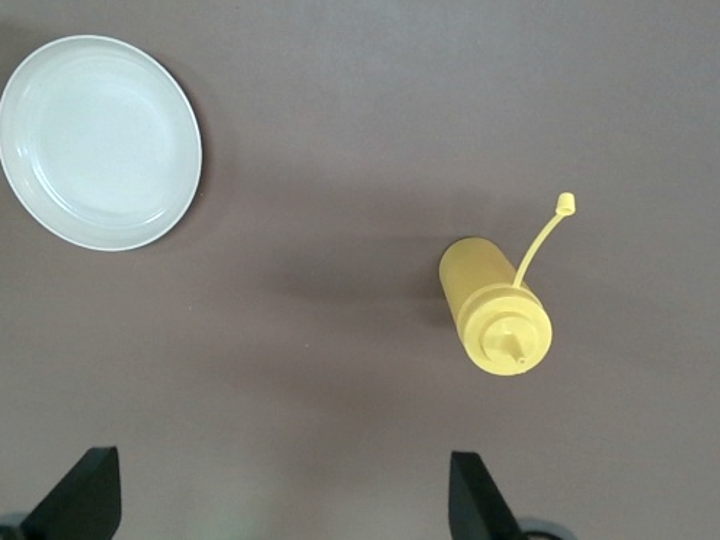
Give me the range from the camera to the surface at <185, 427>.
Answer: about 24.7 in
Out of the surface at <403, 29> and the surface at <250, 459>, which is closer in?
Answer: the surface at <403, 29>
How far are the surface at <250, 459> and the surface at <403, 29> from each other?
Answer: about 18.8 in
